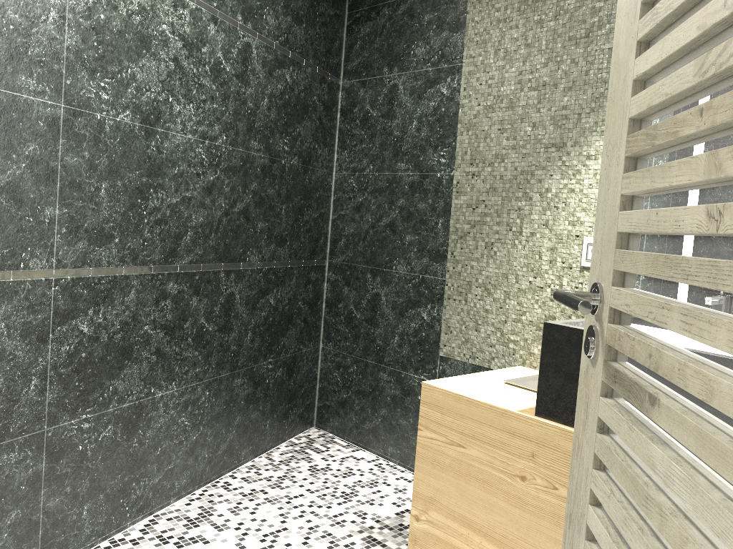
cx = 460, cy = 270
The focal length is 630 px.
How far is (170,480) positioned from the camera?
2760 mm

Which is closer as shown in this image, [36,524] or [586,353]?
[586,353]

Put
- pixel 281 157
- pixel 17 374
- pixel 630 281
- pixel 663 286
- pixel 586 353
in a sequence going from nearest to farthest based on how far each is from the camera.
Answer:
pixel 663 286 → pixel 630 281 → pixel 586 353 → pixel 17 374 → pixel 281 157

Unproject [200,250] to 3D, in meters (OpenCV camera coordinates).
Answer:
(-1.16, -0.09, 2.80)

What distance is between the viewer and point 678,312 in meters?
0.82

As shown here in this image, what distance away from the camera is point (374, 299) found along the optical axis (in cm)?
364

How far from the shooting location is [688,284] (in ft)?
2.76

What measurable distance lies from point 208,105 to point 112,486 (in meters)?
1.62

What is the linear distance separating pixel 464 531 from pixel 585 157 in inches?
62.9

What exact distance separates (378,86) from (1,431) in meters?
2.50

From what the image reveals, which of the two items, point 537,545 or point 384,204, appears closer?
point 537,545

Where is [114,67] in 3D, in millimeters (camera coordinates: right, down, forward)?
(-1245, -731, 2256)

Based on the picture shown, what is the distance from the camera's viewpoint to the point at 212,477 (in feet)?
10.0

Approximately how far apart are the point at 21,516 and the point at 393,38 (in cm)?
283

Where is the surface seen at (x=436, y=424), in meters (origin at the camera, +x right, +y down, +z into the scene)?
(-0.09, 0.60, 2.40)

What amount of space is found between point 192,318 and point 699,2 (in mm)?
2524

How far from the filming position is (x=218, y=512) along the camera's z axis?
9.06 ft

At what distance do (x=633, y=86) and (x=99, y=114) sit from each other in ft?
6.42

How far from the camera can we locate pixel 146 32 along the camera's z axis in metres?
2.38

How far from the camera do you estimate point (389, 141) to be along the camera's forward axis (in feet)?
11.8

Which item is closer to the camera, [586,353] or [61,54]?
[586,353]

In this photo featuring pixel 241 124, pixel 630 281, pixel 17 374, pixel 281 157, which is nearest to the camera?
pixel 630 281

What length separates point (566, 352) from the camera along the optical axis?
6.68 ft
